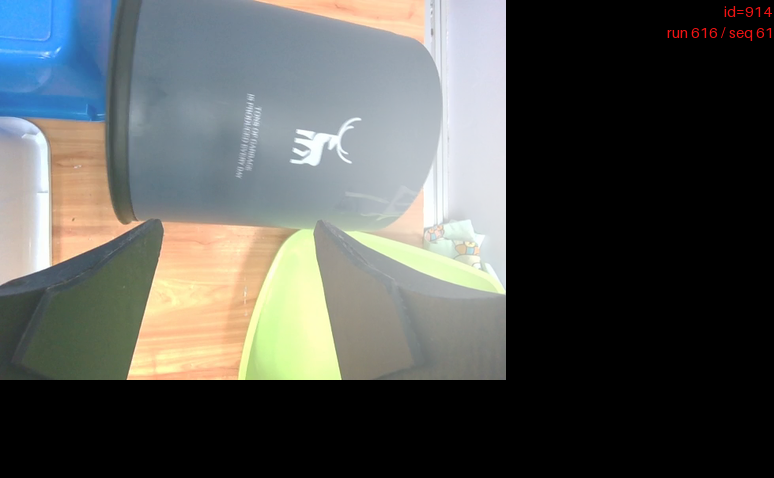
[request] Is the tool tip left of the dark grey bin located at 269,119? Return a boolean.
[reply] true
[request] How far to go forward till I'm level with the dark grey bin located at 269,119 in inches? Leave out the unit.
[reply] 4.0
